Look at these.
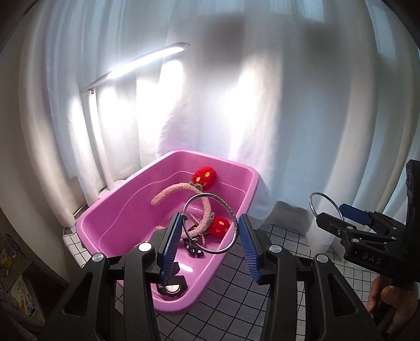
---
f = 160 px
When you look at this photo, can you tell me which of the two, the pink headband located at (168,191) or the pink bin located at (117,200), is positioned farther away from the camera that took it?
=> pink headband
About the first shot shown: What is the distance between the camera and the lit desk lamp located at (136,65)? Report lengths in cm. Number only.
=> 27.7
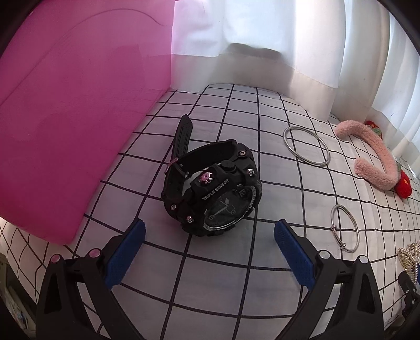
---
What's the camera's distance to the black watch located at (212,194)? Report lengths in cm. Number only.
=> 7.7
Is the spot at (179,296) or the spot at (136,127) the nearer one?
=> spot at (179,296)
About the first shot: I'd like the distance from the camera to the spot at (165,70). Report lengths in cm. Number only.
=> 32.5
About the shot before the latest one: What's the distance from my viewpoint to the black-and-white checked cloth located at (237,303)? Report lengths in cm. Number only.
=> 26.5
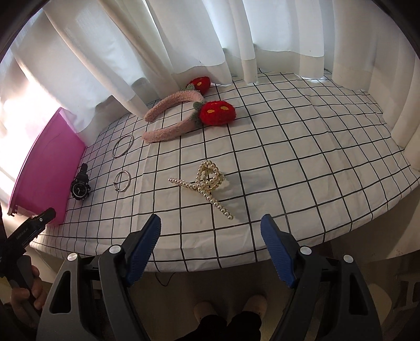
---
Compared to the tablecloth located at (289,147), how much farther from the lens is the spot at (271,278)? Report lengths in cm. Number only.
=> 41.9
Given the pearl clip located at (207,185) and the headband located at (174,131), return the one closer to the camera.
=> pearl clip
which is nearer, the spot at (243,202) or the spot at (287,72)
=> spot at (243,202)
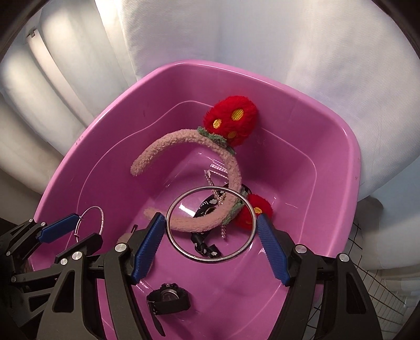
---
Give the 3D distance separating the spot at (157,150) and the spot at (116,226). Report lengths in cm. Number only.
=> 15.8
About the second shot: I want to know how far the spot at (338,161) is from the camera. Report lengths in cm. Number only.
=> 16.8
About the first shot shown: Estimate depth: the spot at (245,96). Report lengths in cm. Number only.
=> 31.8
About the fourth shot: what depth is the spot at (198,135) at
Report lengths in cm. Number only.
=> 19.3
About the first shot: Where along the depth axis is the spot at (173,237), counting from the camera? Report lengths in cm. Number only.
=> 9.1
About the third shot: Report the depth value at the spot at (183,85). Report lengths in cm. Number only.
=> 35.8
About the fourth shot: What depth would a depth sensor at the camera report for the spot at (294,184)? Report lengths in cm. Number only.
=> 20.8
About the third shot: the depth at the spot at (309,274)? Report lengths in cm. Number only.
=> 5.3
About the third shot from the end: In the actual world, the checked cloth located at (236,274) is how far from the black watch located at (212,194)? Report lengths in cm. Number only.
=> 6.6
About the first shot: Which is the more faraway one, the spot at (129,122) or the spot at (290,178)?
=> spot at (129,122)
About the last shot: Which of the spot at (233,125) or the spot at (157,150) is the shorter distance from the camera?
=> spot at (233,125)
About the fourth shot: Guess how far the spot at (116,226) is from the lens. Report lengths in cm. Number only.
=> 23.9
